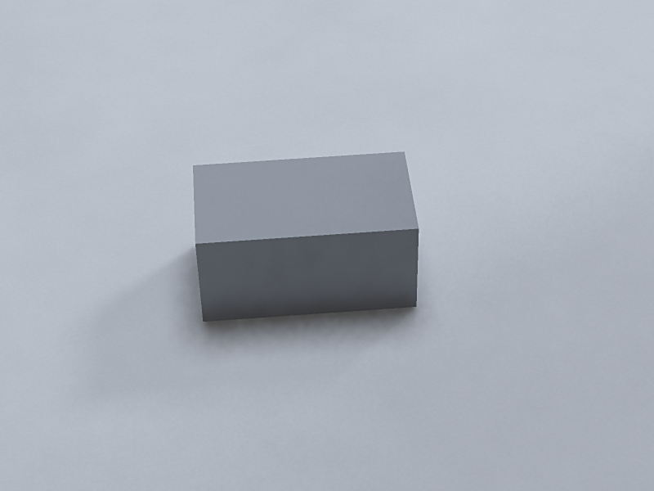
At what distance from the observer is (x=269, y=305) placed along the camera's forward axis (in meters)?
0.434

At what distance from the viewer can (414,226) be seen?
420 mm

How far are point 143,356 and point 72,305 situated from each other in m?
0.029

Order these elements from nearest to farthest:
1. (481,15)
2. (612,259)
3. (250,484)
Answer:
(250,484) < (612,259) < (481,15)

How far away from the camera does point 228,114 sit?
504 mm

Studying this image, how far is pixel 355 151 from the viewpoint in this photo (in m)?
0.490

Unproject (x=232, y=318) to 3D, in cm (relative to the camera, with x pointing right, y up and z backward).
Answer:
(-2.6, -2.0, -43.6)

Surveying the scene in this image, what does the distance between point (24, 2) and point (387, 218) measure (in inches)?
7.67

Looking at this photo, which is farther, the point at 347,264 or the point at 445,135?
the point at 445,135

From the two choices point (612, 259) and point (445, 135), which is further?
point (445, 135)

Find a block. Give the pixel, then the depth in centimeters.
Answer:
(305, 236), 41.8 centimeters

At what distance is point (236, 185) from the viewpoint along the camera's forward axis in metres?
0.434

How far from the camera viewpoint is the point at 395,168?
0.438 m

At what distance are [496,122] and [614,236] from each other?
0.062 m

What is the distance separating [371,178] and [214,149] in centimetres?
7.5

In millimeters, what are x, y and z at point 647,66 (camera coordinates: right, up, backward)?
(106, 59, -520)

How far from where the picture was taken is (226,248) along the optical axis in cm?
41.9

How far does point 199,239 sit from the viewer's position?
41.8 centimetres
